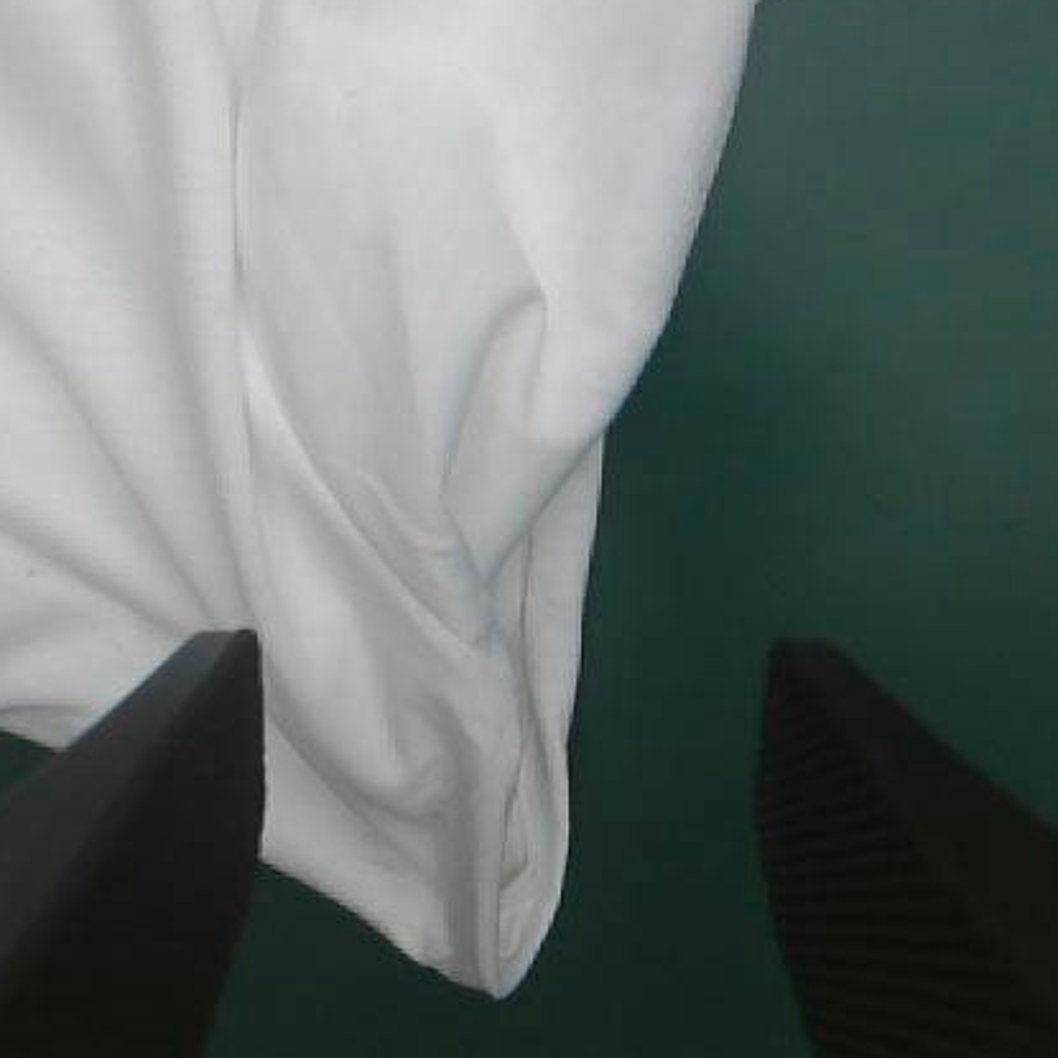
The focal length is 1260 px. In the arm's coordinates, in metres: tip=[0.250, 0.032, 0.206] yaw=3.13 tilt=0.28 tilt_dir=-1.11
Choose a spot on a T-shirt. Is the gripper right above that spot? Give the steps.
T-shirt: at (421, 608)
Spot straight below the gripper: (583, 492)
Gap right in the image ≈ -0.025 m
Gap up in the image ≈ -0.014 m
Image right, in the arm's axes = (cos(yaw), sin(yaw)) = (cos(3.13), sin(3.13)) = (-1.000, 0.012)
Image up, in the arm's axes = (-sin(yaw), cos(yaw)) = (-0.012, -1.000)
Move = gap right × image right + gap up × image up = -0.025 × (-1.000, 0.012) + (-0.014) × (-0.012, -1.000) = (0.025, 0.014) m
Goal = tip + move = (0.250, 0.032) + (0.025, 0.014) = (0.275, 0.046) m
Distance to move = √(0.025² + 0.014²) = 0.029 m
Lined up (within 0.02 m)? 0.029 ≥ 0.02, so no
